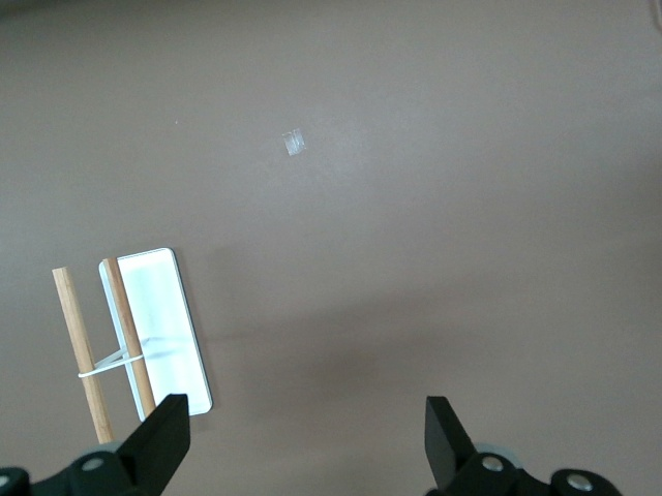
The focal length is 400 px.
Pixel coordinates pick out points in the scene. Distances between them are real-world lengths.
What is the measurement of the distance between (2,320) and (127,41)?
0.431 metres

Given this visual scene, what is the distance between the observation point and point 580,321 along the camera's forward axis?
54.0cm

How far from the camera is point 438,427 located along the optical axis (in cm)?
13.0

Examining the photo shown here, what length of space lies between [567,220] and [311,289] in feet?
1.158

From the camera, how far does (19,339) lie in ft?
1.878

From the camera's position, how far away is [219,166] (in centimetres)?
53.8

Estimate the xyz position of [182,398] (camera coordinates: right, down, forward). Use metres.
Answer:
(-0.055, 0.053, 0.145)

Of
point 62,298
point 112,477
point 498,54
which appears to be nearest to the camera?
point 112,477

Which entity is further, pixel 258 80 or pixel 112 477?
pixel 258 80

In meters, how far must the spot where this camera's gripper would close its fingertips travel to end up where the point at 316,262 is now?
0.385

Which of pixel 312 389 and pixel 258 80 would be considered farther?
pixel 312 389

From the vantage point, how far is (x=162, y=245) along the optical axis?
0.551m

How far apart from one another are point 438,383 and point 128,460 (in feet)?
1.651

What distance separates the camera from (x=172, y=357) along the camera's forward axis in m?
0.561

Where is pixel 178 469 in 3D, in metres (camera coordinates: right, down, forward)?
(-0.228, 0.319, 0.582)

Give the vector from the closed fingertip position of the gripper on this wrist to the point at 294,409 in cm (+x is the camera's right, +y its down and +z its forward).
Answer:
(-4.6, 16.1, 40.3)

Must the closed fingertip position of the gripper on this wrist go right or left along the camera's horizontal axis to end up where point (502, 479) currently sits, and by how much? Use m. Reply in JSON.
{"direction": "right", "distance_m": 0.052}

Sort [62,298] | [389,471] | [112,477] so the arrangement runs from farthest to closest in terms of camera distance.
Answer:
[389,471] > [62,298] > [112,477]

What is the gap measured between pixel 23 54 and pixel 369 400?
26.17 inches

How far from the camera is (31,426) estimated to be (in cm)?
58.4

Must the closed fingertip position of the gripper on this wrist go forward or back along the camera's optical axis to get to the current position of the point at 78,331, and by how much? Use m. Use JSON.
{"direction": "forward", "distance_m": 0.264}

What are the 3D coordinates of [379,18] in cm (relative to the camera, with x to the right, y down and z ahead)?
(5.8, -30.2, 51.2)

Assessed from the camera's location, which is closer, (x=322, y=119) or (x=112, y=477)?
(x=112, y=477)

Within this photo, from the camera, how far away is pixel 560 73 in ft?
1.676

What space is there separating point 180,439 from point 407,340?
44.0cm

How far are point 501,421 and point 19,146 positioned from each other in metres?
0.768

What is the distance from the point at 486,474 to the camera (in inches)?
3.92
